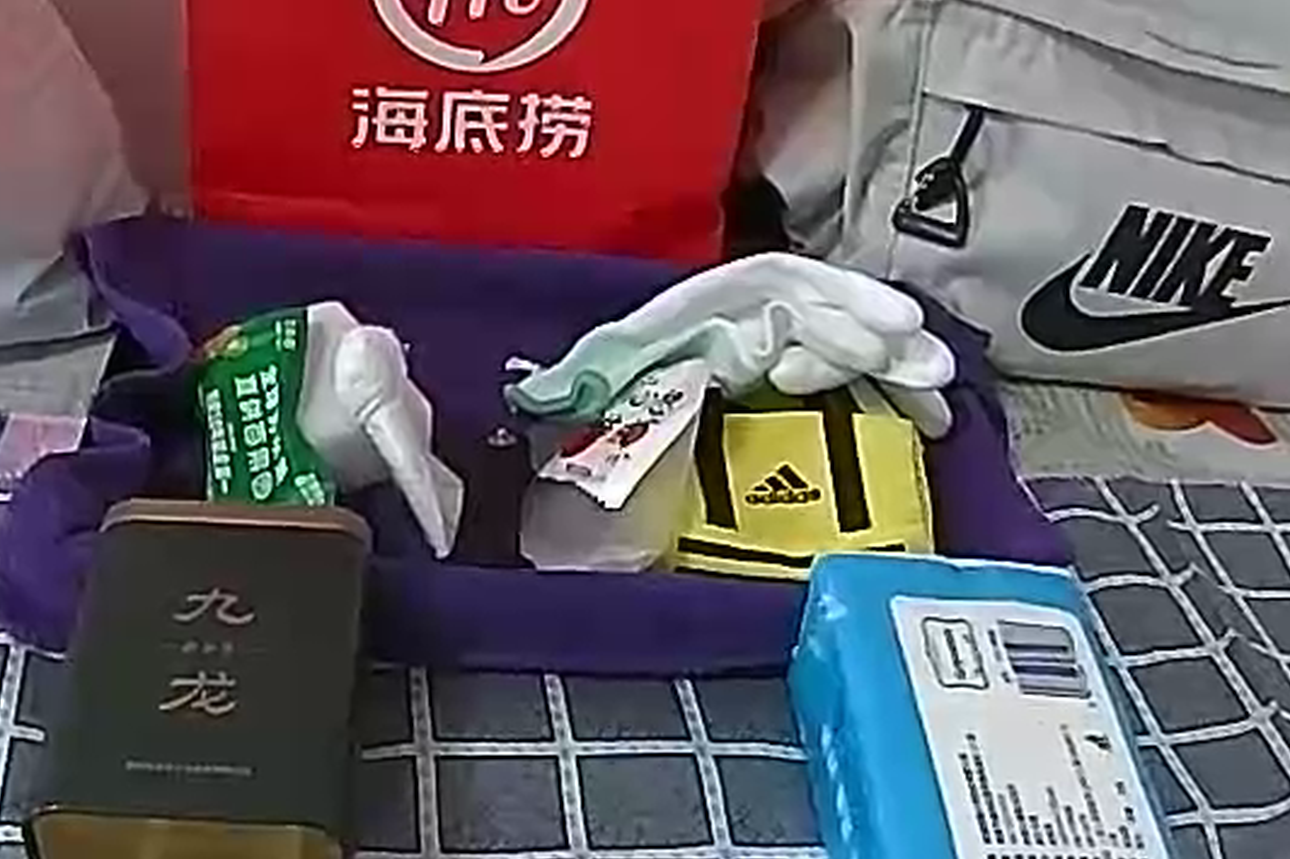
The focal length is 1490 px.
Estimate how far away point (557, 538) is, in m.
0.49
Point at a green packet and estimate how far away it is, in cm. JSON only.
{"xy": [255, 405], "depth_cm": 51.7}
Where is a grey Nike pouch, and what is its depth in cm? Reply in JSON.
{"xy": [1126, 209], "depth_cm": 59.0}
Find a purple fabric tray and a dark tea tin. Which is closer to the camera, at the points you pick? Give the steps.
Purple fabric tray: at (446, 615), depth ~ 46.0 cm
Dark tea tin: at (197, 727), depth ~ 36.4 cm
Compare the depths: 36.4 < 46.0
Answer: dark tea tin
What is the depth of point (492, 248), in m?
0.61
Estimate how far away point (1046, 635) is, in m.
0.43
